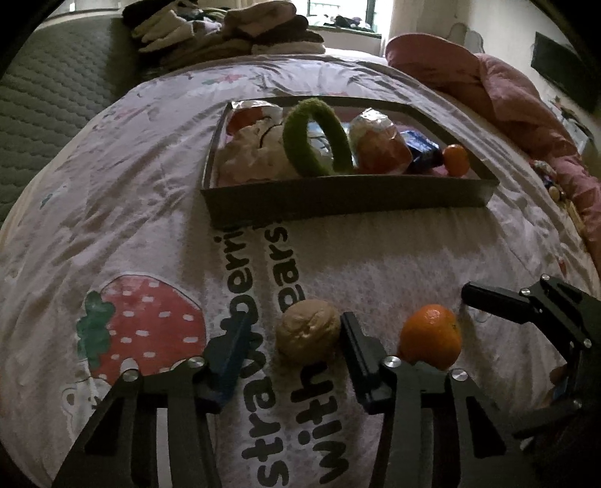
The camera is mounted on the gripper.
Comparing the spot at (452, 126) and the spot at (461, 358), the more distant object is the spot at (452, 126).
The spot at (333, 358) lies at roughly 0.117 metres from the camera.
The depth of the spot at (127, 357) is 0.106 metres.
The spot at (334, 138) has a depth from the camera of 0.182 metres.
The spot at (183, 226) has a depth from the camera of 0.171 metres.
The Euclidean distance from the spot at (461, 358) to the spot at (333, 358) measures 0.088 metres.
